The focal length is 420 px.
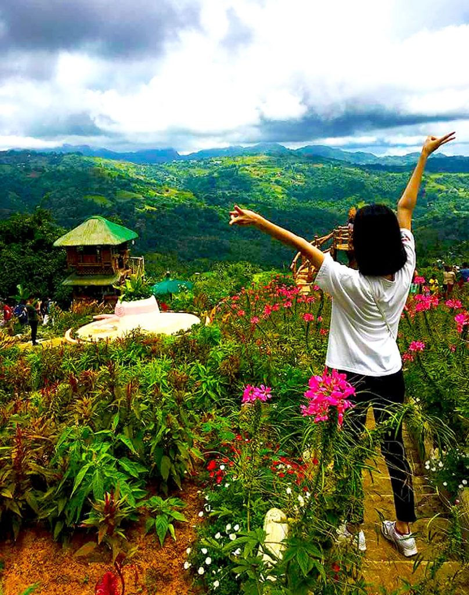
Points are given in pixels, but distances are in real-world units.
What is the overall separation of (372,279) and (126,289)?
7.79 metres

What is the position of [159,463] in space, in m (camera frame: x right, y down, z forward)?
(-0.46, 1.02, 2.58)

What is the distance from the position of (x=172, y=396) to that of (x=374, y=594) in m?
1.58

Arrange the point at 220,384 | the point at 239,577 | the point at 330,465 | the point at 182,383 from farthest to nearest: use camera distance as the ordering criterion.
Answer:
1. the point at 220,384
2. the point at 182,383
3. the point at 239,577
4. the point at 330,465

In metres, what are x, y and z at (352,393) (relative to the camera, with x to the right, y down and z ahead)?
(0.36, 0.29, 1.27)

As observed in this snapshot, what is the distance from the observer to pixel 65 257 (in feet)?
94.7

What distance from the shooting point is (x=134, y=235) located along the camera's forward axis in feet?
93.5

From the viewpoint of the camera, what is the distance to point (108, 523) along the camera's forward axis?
2137 millimetres

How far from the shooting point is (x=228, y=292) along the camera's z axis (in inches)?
530

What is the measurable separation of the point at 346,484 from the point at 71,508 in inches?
60.6

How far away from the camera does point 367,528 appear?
234 cm

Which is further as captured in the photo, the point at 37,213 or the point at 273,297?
the point at 37,213

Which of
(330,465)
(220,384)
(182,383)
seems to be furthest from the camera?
(220,384)

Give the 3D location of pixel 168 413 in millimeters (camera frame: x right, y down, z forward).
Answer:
(-405, 712, 2588)

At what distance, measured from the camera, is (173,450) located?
2.61 m

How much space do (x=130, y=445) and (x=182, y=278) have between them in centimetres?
2588

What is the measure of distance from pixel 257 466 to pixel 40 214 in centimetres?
3115

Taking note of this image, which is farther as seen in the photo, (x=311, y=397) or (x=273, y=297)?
(x=273, y=297)

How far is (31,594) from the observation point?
2062 mm

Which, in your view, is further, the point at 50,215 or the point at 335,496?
the point at 50,215

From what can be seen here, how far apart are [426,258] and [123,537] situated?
92.8 feet

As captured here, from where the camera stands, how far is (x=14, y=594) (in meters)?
2.06

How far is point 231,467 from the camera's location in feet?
8.48
